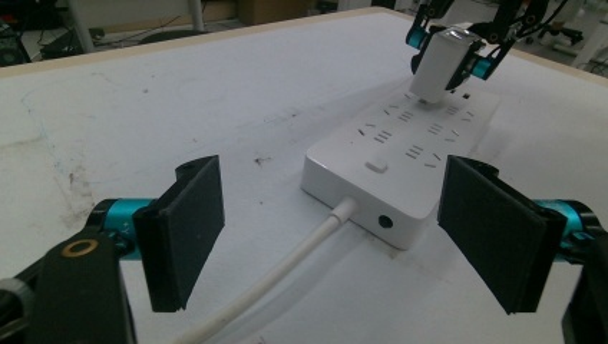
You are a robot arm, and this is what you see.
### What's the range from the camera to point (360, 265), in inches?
7.1 inches, roughly.

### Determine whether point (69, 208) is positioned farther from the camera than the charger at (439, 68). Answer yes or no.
no

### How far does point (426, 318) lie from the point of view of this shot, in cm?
Roughly 16.0 centimeters.

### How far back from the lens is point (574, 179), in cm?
Approximately 26.3 centimeters.

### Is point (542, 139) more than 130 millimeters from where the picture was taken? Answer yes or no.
yes

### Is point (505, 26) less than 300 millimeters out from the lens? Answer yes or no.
yes

